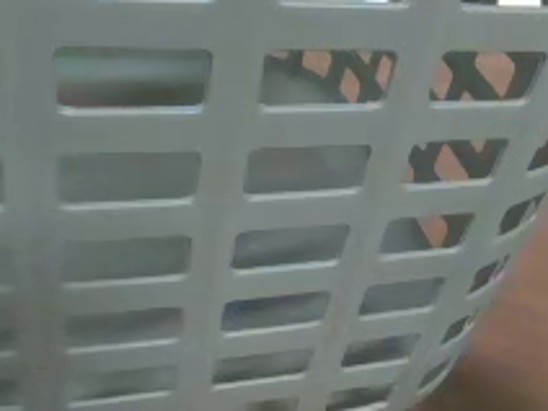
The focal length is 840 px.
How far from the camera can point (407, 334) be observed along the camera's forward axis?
0.782 ft

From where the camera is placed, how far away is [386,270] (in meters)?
0.21

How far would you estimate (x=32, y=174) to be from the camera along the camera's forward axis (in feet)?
0.53

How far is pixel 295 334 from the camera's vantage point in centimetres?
22.2

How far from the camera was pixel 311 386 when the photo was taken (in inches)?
9.61

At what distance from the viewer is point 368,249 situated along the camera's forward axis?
0.668 feet

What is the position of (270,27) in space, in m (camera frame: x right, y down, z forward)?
(0.000, -0.032, 0.150)

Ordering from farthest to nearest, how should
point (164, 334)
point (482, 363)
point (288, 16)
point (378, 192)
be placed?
point (482, 363) > point (164, 334) > point (378, 192) > point (288, 16)

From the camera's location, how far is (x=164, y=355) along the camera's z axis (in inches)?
8.45

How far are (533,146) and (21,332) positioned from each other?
4.92 inches

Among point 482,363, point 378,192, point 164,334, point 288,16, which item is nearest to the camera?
point 288,16

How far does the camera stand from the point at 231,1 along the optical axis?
0.475ft

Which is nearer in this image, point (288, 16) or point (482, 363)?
point (288, 16)

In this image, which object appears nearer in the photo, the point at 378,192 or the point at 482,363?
the point at 378,192

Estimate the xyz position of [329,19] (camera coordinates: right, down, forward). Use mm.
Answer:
(10, -34, 152)

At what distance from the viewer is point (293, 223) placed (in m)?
0.19

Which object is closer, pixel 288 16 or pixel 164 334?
pixel 288 16

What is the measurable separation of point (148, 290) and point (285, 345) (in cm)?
4.7

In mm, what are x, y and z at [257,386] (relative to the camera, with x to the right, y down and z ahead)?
(-4, 51, 236)

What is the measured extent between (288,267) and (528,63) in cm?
7.3

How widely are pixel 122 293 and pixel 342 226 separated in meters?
0.05
